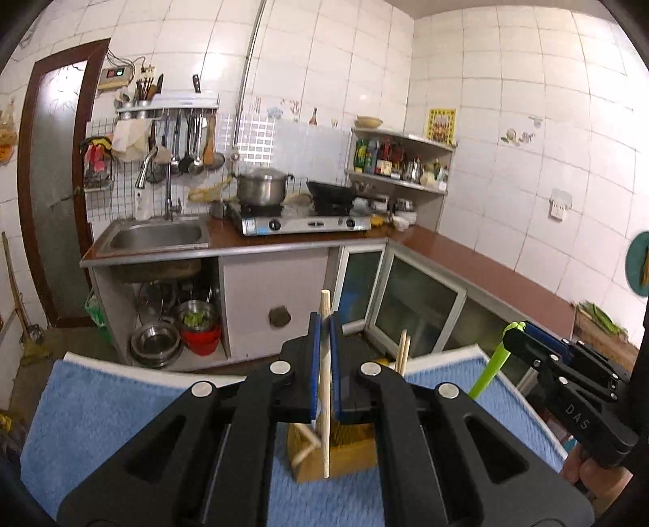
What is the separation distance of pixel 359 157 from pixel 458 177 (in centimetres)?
72.0

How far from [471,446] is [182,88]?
157.0cm

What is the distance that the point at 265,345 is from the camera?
1316mm

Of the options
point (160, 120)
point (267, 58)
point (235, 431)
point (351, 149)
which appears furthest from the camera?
point (351, 149)

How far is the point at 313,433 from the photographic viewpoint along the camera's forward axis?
0.762 feet

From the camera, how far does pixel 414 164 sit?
1.492 m

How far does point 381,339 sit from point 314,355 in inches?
59.24

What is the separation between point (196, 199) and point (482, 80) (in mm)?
2002

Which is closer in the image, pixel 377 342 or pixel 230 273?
pixel 230 273

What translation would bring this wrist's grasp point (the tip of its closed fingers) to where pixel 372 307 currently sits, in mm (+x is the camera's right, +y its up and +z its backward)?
(306, -268, -1398)

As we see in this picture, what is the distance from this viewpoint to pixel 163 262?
87.3cm

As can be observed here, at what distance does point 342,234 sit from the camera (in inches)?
49.78

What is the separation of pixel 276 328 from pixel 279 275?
13.47 inches

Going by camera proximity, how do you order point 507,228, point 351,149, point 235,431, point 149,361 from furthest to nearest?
point 351,149
point 507,228
point 149,361
point 235,431

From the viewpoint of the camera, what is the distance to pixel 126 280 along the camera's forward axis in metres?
0.819

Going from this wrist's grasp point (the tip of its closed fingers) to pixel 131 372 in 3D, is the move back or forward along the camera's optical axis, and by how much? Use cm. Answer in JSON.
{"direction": "forward", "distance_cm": 20.8}

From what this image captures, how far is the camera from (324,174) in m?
1.660

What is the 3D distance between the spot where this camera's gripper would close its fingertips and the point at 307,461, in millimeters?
195

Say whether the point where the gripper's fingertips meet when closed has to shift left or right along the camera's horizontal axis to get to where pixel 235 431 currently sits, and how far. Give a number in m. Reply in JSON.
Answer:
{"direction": "left", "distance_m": 0.022}

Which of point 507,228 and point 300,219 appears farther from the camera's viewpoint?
point 507,228

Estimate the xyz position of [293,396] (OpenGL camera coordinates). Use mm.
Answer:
(-10, -43, -69)

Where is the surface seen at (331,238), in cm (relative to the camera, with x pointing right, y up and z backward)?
(3.6, 9.4, -119.3)

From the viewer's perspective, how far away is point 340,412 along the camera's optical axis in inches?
2.53

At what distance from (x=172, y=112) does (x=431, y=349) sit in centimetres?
184.6

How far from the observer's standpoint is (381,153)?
155.5 centimetres

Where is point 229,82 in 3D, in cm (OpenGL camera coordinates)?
(-53.6, 99.8, -108.6)

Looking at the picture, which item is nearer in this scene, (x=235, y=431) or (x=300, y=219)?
(x=235, y=431)
